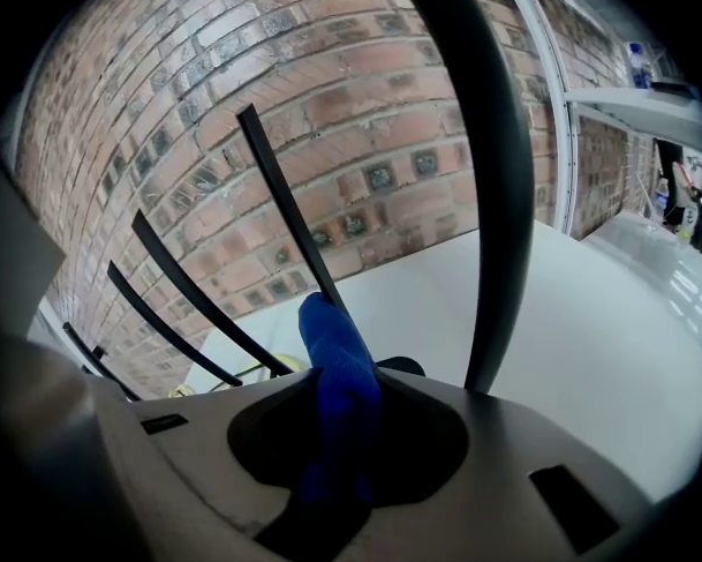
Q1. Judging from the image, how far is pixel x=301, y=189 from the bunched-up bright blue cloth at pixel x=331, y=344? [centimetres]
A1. 25.0

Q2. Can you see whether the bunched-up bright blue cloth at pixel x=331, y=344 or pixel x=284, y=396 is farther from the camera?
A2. bunched-up bright blue cloth at pixel x=331, y=344

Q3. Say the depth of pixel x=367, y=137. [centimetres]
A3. 21.8

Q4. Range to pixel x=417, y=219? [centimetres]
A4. 29.6

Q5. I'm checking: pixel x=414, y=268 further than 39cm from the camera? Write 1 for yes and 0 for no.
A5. 0

